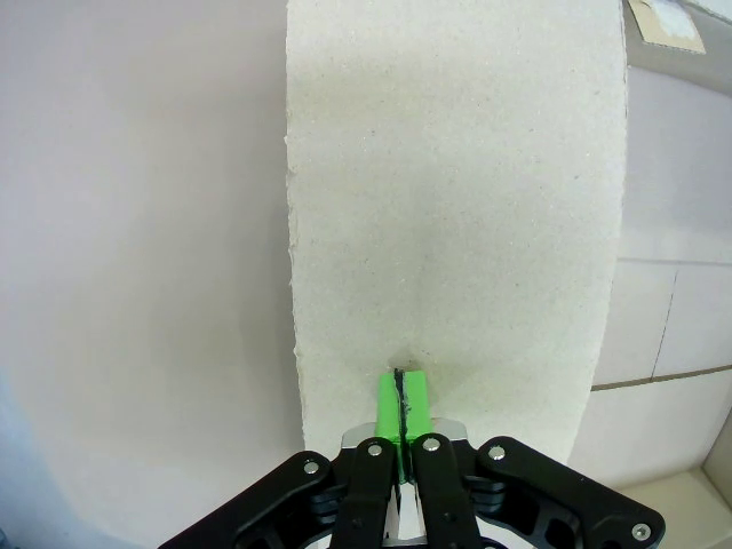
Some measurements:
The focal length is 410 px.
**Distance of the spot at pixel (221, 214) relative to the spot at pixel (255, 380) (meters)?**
0.118

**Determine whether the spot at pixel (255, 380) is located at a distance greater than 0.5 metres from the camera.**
no

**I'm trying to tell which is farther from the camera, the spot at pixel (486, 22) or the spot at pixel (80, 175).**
spot at pixel (80, 175)

